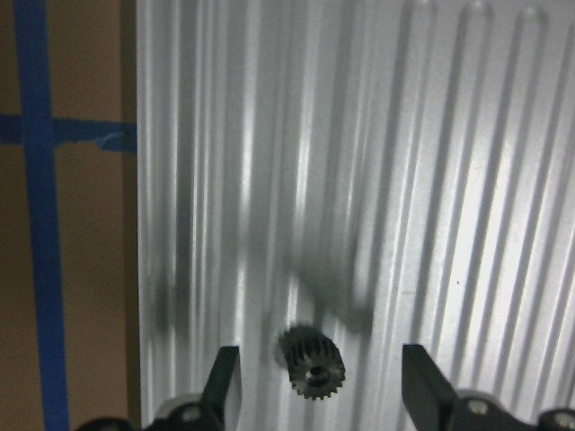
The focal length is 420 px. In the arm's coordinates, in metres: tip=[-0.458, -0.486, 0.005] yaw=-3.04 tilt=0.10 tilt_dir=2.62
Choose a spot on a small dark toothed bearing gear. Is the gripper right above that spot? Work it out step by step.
Small dark toothed bearing gear: pixel (316, 368)
Spot straight below the gripper: (320, 365)
Error right in the picture: about -0.001 m
Error up in the picture: about -0.001 m
Picture right, in the arm's axes = (cos(yaw), sin(yaw)) = (cos(-3.04), sin(-3.04)) = (-0.995, -0.101)
Picture up, in the arm's axes = (-sin(yaw), cos(yaw)) = (0.101, -0.995)
Move = error right * picture right + error up * picture up = -0.001 * (-0.995, -0.101) + (-0.001) * (0.101, -0.995) = (0.001, 0.001) m
Target = tip + move = (-0.458, -0.486) + (0.001, 0.001) = (-0.457, -0.485) m
Length of the move = sqrt(0.001^2 + 0.001^2) = 0.001 m
Lined up (within 0.02 m)? 0.001 < 0.02, so yes
